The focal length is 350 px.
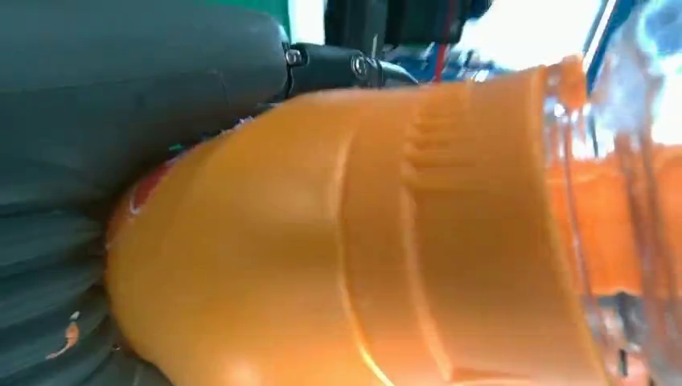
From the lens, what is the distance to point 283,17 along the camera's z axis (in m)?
0.621
